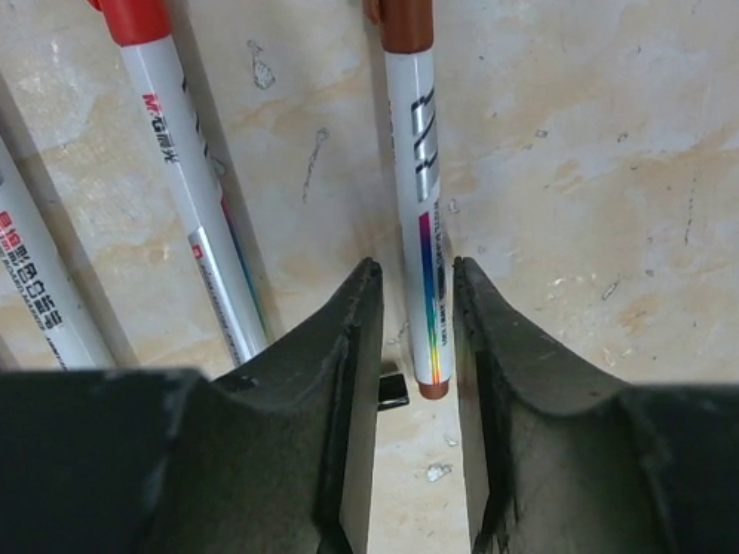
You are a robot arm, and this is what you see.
(1) How far must I push the gripper forward so the fingertips line up with the brown-red-capped pen at x=414, y=137?
Solution: The along-axis distance from the fingertips to the brown-red-capped pen at x=414, y=137 works out to 0.9 cm.
(2) How far is it, along the gripper's heading, from the fingertips to the red-capped pen at x=156, y=94?
Solution: The forward offset of the red-capped pen at x=156, y=94 from the gripper's fingertips along the approach axis is 0.6 cm.
(3) Do we move right or left to line up with the red-capped pen at x=156, y=94?
Solution: To line up with the red-capped pen at x=156, y=94, the gripper must shift left.
